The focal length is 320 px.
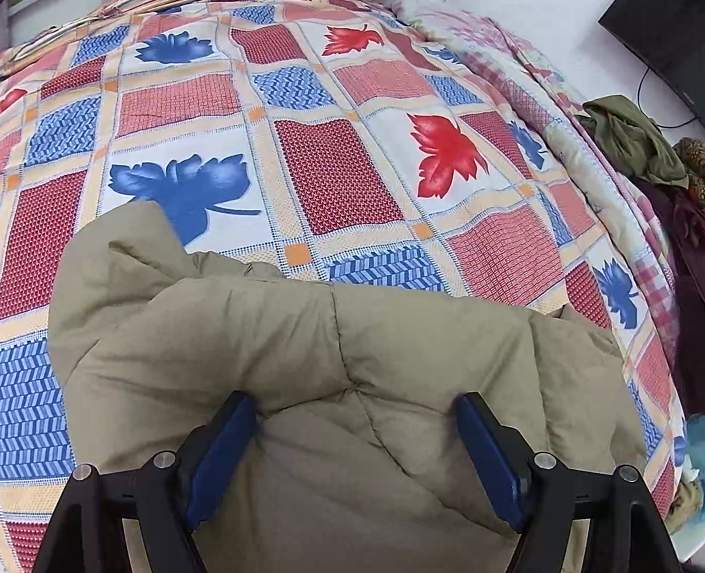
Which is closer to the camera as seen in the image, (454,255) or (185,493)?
(185,493)

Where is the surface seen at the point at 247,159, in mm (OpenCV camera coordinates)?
(-98, -120, 268)

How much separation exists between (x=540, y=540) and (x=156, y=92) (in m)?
0.46

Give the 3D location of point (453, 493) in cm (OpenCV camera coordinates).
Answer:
(4.2, 8.4, 10.4)

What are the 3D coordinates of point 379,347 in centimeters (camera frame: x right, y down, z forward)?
(1.0, 2.4, 12.2)

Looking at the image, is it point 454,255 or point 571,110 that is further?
point 571,110

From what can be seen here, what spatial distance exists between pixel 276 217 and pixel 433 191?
165 mm

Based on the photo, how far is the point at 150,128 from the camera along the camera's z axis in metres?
0.25

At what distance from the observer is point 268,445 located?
115 millimetres

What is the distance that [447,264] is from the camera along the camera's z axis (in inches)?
10.62

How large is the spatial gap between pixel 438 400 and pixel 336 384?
43 millimetres

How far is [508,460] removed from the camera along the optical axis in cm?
7.3

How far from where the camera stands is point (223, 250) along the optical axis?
21.5 cm

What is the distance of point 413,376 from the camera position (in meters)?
0.12

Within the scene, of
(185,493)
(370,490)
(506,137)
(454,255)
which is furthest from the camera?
(506,137)

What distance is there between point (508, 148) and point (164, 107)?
0.45m

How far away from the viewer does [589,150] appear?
43.6 cm

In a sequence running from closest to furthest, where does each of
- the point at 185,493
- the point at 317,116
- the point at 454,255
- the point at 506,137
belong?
the point at 185,493
the point at 454,255
the point at 317,116
the point at 506,137

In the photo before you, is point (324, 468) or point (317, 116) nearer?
point (324, 468)

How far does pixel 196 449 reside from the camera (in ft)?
0.25

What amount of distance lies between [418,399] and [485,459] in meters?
0.04

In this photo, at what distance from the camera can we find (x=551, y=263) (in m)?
0.29

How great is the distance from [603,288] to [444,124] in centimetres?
32.5
